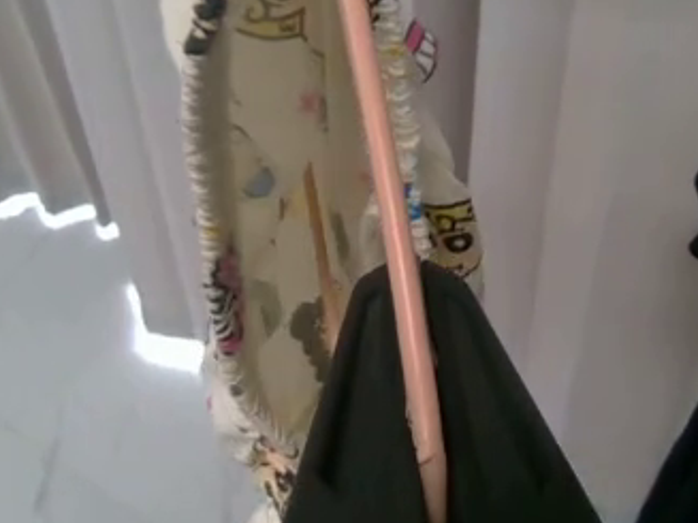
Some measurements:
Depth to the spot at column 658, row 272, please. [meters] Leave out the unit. 0.959
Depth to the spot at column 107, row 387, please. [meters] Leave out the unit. 1.487
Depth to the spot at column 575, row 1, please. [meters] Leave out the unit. 0.821
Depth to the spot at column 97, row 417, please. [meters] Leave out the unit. 1.439
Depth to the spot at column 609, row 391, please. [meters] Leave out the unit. 1.138
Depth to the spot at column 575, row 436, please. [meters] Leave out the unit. 1.253
